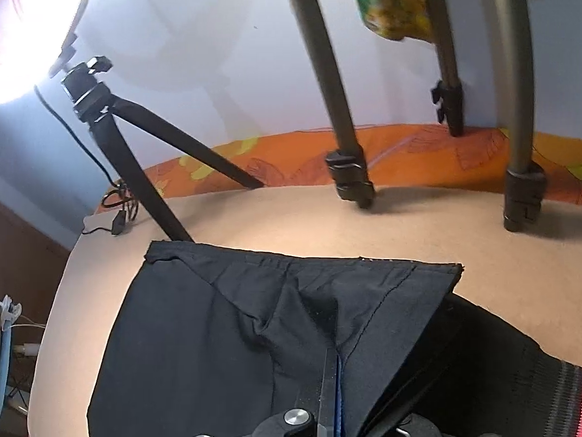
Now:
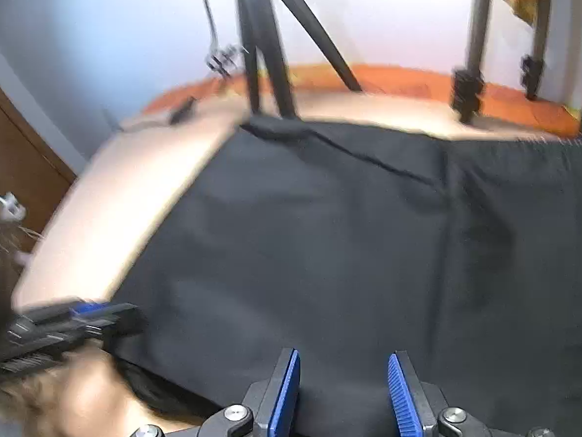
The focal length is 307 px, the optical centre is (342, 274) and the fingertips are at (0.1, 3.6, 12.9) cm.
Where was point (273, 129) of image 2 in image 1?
[162, 261]
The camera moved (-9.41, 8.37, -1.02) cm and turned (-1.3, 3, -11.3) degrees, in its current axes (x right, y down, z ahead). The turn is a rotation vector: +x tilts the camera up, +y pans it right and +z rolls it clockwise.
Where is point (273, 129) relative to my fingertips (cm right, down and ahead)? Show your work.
Match in image 1: (162, 261)
Lens distortion: too large to triangulate
Depth by eye ~ 24.3 cm
Right of the camera ~ -6.0 cm
Down from the camera ~ -12.7 cm
Offset = (right, down, depth) - fingertips = (-6.0, -12.7, 24.3) - (0.1, 3.6, 12.9) = (-6.1, -16.3, 11.4) cm
Would the fingertips close on that exact spot? no
